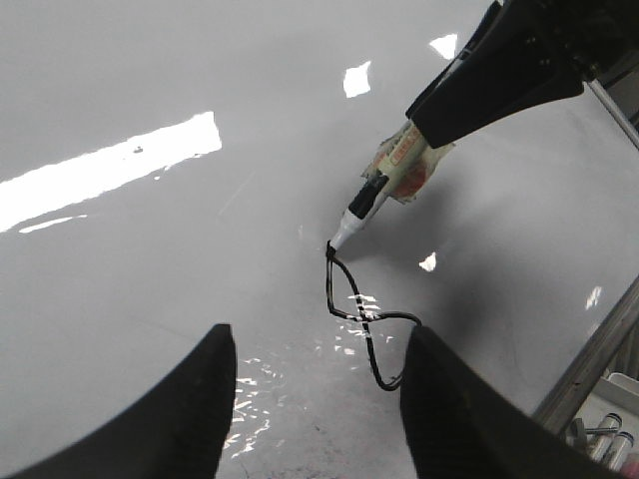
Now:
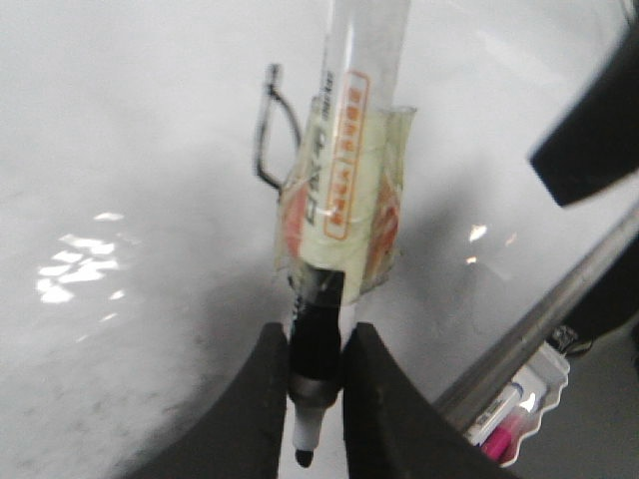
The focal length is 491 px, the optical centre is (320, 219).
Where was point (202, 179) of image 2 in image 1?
[297, 325]
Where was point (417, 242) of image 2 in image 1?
[457, 328]
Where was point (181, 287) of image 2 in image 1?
[302, 395]
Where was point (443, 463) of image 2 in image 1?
on the gripper
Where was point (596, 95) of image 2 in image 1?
moved
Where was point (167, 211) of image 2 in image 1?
[283, 350]
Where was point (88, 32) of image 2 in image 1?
[221, 263]
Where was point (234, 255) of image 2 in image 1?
[328, 368]
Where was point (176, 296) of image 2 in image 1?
[300, 402]
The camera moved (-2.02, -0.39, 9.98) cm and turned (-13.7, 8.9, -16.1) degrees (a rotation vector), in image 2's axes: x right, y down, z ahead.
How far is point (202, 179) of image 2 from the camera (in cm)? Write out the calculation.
Match in image 1: (297, 325)
Lens distortion: small
With the camera's turn undone = (297, 325) rotated by (13.7, -8.9, 16.1) degrees = (209, 187)
Disparity in y = 187 - 179 = 8 px, too small to triangulate
Depth by eye ≈ 15.7 cm
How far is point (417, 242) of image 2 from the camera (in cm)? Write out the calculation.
Match in image 1: (457, 328)
Lens distortion: small
With the camera's turn undone = (457, 328) rotated by (13.7, -8.9, 16.1) degrees = (358, 230)
Disparity in x = 358 - 417 = -59 px
Pixels from centre = 358 - 320 = 38 px
Depth = (focal length · move right - pixels from centre · move ahead) / disparity = (491 · (-2.02) - 38 · 9.98) / (-59) = (-991.82 - 379.24) / (-59) = -1371.06 / (-59) = 23.2 cm
